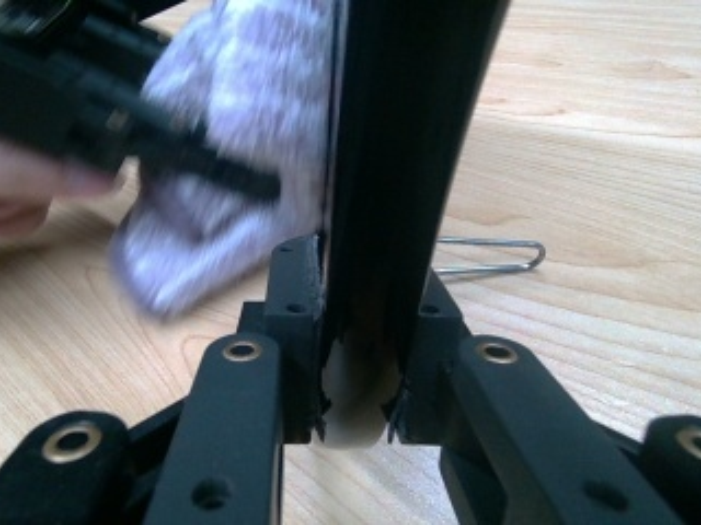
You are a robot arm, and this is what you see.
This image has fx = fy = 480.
I want the depth gap: how far behind the point at (397, 362) is the cloth at (224, 141), in m? Answer in a sentence. The cloth at (224, 141) sits deeper in the scene than the point at (397, 362), by 0.09 m.
Is the point at (9, 359) or is the point at (469, 145) the farther one from the camera? Answer in a sentence. Measured from the camera, the farther of the point at (9, 359) and the point at (469, 145) is the point at (469, 145).
Need the closer of the point at (224, 64) and the point at (458, 278) to the camera. Answer in a sentence. Of the point at (224, 64) and the point at (458, 278), the one in front from the camera's view is the point at (224, 64).
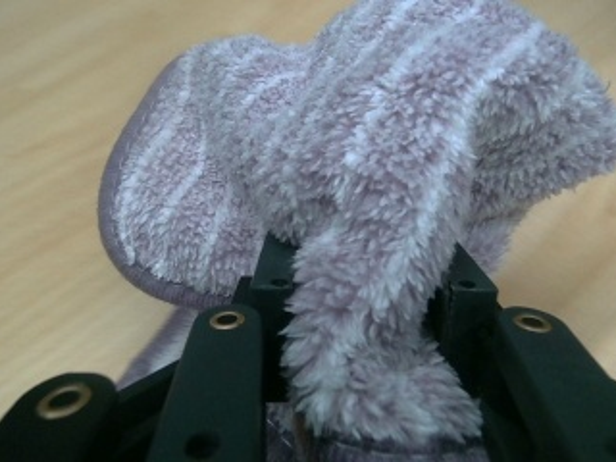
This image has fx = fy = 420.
I want the depth gap: how far behind the point at (276, 374) is the point at (70, 33), in m? Answer in a sentence. The point at (70, 33) sits deeper in the scene than the point at (276, 374), by 0.21 m.
